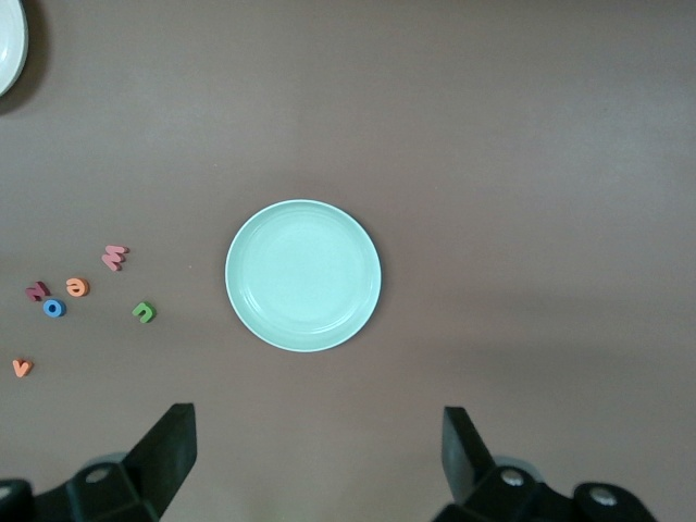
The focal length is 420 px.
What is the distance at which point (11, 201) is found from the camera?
559 mm

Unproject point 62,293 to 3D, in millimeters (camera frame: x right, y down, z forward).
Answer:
(-401, 42, 580)

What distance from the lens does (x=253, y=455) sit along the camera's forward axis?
0.613 m

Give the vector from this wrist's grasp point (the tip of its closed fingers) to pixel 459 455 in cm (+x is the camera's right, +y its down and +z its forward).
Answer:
(4.3, -0.2, -3.9)

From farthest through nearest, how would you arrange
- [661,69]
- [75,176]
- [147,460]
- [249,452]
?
1. [249,452]
2. [75,176]
3. [661,69]
4. [147,460]

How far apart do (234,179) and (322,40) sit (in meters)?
0.202

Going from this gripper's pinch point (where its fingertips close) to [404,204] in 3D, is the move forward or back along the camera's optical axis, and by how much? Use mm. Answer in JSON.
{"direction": "forward", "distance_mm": 372}

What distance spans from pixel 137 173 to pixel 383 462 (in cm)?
52.3

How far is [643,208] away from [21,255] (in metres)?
0.824

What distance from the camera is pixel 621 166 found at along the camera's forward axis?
516 mm

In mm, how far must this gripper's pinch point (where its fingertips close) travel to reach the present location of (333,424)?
466

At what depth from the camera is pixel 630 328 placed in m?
0.551

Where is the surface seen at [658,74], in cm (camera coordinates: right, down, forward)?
(36.6, -22.4, 49.6)

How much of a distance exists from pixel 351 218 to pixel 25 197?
0.439 metres

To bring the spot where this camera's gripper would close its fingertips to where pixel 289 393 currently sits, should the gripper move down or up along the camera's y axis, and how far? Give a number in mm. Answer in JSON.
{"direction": "down", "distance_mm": 124}

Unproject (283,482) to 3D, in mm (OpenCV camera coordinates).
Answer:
(-100, 325, 618)

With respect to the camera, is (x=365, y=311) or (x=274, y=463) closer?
(x=365, y=311)

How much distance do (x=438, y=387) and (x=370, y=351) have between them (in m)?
0.108

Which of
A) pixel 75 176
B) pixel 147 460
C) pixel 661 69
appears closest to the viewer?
pixel 147 460

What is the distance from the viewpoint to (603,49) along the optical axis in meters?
0.494

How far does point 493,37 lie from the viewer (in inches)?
19.54

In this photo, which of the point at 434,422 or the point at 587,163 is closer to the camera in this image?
the point at 587,163

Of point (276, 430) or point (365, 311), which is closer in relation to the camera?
point (365, 311)

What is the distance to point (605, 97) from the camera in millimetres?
503

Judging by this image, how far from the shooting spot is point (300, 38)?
1.659ft

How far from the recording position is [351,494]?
0.617m

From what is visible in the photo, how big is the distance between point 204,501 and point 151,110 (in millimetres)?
566
